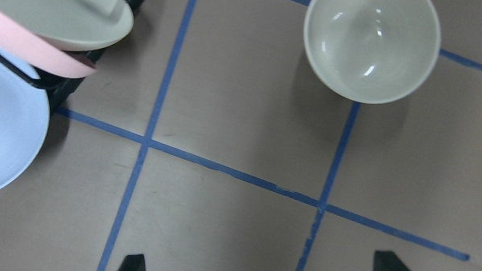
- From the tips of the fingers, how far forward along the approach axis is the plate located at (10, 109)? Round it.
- approx. 30 centimetres
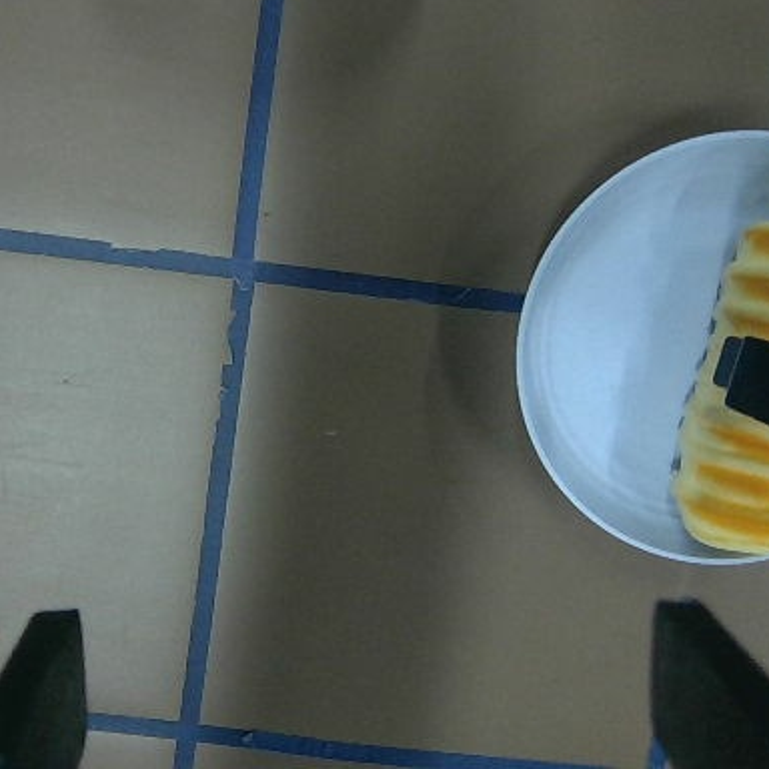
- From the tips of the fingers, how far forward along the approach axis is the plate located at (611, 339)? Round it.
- approx. 29 centimetres
